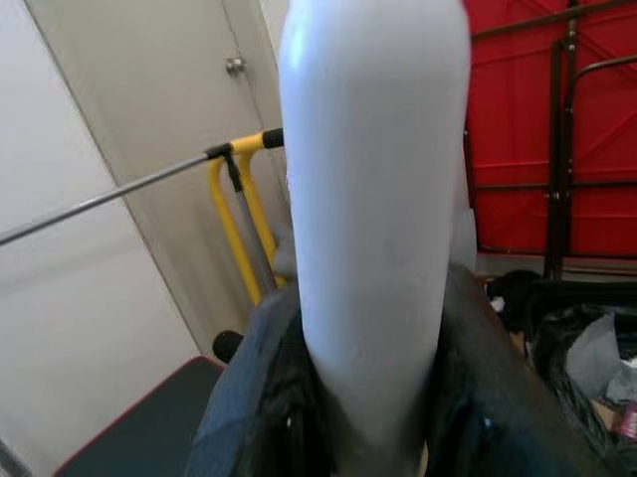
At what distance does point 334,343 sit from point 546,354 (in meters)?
0.903

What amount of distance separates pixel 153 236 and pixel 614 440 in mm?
1064

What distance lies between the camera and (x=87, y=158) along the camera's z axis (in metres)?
0.884

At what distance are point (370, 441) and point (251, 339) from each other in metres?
0.027

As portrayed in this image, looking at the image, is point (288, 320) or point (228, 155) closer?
point (288, 320)

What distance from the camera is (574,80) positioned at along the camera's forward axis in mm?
913

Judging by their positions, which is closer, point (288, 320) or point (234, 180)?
point (288, 320)

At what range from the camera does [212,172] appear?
3.662 ft

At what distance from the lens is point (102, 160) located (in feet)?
3.002

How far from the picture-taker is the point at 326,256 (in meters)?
0.058

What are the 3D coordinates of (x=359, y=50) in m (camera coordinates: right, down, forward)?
(0.005, -0.024, 0.054)

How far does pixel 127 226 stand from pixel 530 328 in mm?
940

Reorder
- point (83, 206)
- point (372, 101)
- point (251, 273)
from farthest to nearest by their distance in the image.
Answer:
point (251, 273) → point (83, 206) → point (372, 101)

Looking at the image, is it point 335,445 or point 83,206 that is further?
point 83,206

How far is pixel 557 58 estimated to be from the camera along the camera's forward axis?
2.991ft

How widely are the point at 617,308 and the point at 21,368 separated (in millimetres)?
1206

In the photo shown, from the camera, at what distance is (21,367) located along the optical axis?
0.788 metres

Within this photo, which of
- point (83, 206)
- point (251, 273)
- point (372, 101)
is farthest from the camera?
point (251, 273)

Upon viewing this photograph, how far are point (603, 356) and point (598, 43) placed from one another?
0.662 meters

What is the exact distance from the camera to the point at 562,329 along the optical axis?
862 millimetres

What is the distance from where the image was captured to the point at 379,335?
6.0 centimetres

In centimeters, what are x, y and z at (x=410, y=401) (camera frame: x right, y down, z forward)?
(1.5, 2.8, 6.7)

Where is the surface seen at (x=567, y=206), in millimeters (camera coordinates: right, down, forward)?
(644, -68, 1040)
